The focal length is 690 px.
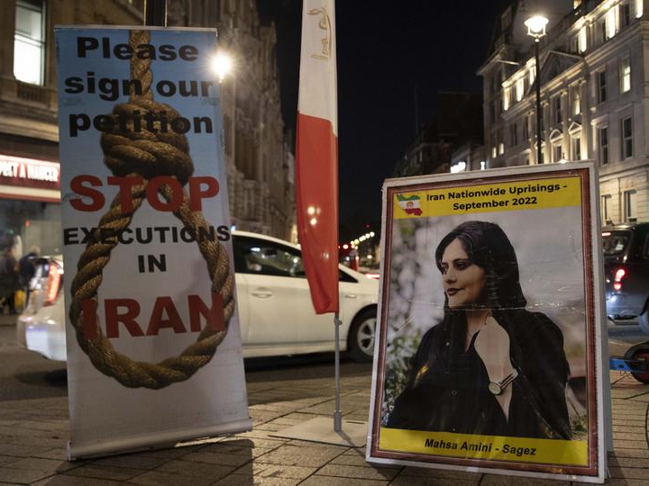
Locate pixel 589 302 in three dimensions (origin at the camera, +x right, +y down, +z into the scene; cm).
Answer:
(145, 33, 372)

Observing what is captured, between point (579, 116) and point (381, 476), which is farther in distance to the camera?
point (579, 116)

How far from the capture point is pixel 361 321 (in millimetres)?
9152

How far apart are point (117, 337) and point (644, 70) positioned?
1517 inches

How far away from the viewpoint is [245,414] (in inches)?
186

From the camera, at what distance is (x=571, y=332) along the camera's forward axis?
374 cm

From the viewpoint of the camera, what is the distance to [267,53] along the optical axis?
63393mm

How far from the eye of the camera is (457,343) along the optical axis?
400 centimetres

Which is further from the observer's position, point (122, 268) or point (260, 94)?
point (260, 94)

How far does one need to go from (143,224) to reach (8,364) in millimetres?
5928

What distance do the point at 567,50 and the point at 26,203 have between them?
125 ft

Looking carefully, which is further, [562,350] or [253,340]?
[253,340]

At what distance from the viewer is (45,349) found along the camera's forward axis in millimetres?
7867

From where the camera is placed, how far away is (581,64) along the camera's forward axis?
1733 inches

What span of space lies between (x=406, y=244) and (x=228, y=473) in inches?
68.8

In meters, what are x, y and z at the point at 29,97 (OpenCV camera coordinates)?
(-9.11, -4.50, 21.62)

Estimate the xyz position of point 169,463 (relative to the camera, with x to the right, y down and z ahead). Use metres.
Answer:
(-0.96, 1.38, 4.34)

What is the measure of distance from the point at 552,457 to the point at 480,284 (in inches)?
40.0

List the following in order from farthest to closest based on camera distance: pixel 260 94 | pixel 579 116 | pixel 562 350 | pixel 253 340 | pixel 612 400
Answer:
pixel 260 94
pixel 579 116
pixel 253 340
pixel 612 400
pixel 562 350

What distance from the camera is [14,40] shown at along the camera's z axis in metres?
21.4

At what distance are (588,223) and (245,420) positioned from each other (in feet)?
8.42

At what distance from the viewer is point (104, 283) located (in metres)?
4.55

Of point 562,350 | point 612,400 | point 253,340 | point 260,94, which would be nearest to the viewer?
point 562,350
